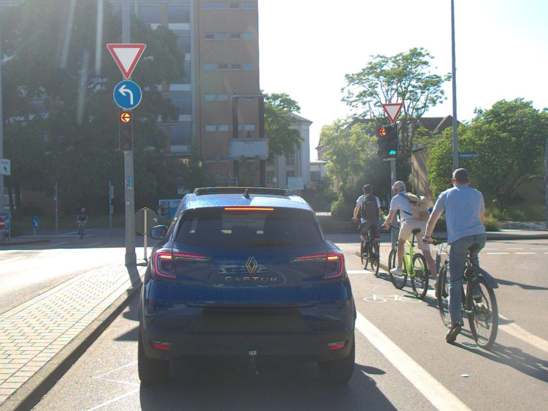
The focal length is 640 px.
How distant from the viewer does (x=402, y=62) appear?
69105 mm

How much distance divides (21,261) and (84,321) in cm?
1088

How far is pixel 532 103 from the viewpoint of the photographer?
47.8m

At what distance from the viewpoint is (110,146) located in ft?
174

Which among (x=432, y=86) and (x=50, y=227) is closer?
(x=50, y=227)

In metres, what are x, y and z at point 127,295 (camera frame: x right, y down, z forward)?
(-2.12, 1.25, 9.25)

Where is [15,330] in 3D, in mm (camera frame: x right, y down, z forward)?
(-2791, 1285, 6820)

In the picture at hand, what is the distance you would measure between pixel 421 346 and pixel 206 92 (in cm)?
7426

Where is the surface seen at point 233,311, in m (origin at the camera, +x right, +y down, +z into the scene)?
(-0.31, 0.77, 4.94)

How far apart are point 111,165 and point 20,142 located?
24.0ft

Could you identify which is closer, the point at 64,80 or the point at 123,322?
the point at 123,322

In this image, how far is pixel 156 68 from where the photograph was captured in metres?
53.7

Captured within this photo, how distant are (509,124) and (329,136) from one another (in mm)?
36680

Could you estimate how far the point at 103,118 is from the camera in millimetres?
50994

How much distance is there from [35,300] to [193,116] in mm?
71277

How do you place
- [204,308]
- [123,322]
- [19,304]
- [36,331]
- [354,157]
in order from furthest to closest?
[354,157] > [19,304] > [123,322] > [36,331] > [204,308]

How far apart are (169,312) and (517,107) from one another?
45.7 metres

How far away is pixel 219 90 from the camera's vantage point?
79.2 metres

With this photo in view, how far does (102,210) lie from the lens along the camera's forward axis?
61.2 metres

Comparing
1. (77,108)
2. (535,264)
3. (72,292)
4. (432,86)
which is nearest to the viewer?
(72,292)

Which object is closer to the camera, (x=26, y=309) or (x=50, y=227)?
(x=26, y=309)

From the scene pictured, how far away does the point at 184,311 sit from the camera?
4.81m

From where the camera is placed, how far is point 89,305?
334 inches
